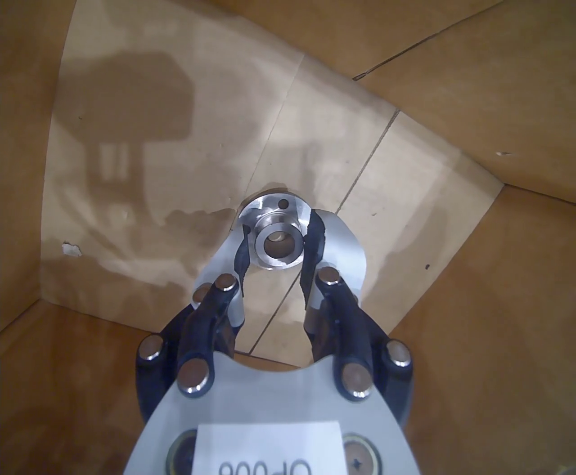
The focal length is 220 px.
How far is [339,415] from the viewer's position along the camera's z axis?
0.166ft

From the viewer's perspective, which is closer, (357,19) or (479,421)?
(357,19)

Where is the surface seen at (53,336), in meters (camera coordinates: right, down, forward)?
(-0.155, 0.072, 0.139)

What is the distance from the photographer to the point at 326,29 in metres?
0.081

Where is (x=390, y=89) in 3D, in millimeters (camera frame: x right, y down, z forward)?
(57, -72, 104)

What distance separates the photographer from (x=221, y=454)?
4.4 centimetres

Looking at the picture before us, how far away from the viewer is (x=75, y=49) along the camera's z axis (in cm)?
9.8

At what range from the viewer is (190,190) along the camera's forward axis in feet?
0.435

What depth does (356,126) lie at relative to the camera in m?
0.126

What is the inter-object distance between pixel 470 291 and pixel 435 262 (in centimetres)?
3.2

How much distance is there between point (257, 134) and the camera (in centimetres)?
12.3

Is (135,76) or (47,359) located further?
(47,359)

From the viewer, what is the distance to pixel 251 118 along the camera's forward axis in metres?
0.120

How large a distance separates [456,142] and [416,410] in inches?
7.73

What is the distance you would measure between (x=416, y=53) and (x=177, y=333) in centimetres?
13.0

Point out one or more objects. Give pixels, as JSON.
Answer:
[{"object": "metal ring", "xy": [276, 219]}]

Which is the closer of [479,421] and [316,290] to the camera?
[316,290]

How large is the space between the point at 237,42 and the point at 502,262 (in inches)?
8.35
